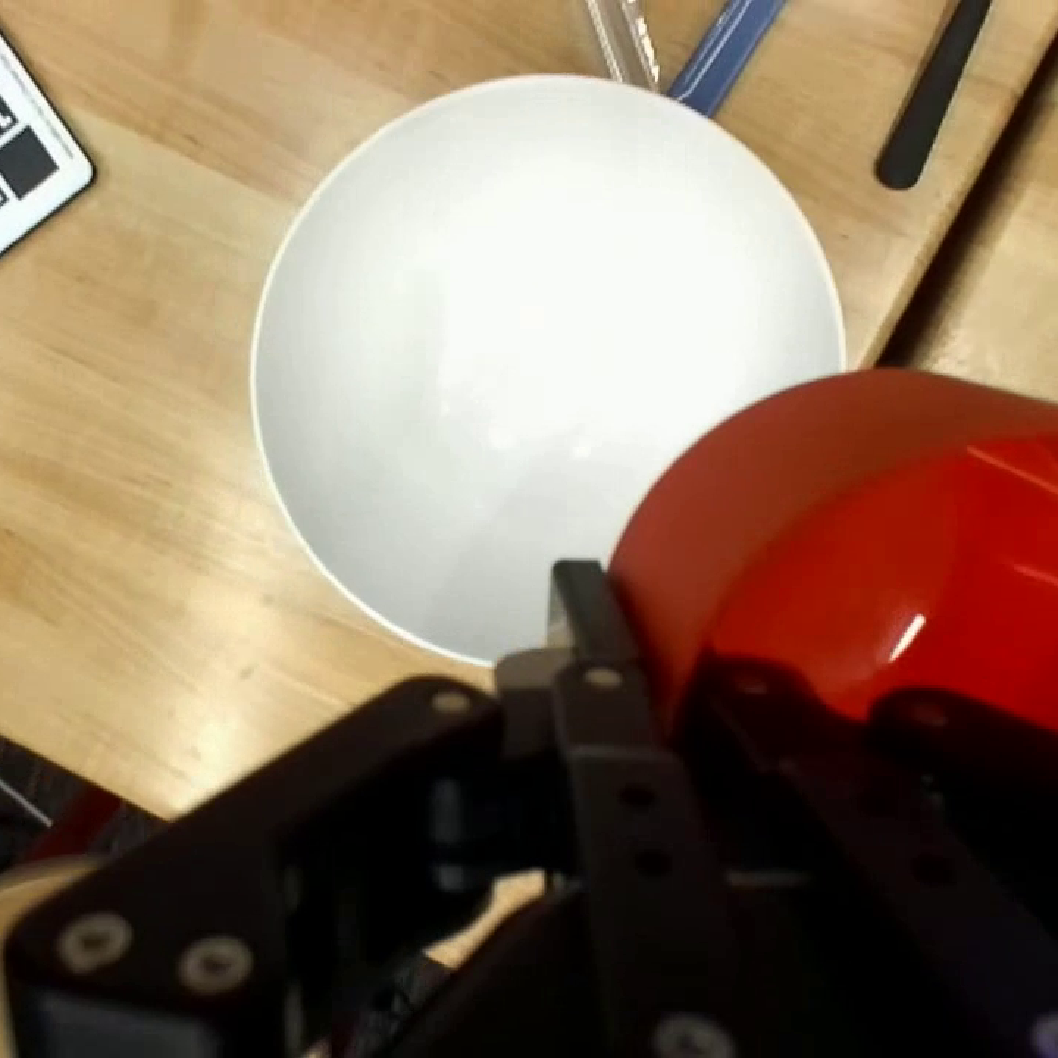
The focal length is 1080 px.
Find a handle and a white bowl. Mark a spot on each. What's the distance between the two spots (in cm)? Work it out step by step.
Handle: at (919, 122), depth ≈ 37.0 cm
White bowl: at (547, 291), depth ≈ 37.6 cm
Offset in the image plane ≈ 13.9 cm
Depth offset = 37.6 - 37.0 = 0.6 cm
Straight-line distance = √(offset in the image plane² + depth offset²) = √(13.9² + 0.6²) = 13.9 cm
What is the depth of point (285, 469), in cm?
33.8
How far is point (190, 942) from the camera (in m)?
0.086
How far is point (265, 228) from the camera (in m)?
0.397
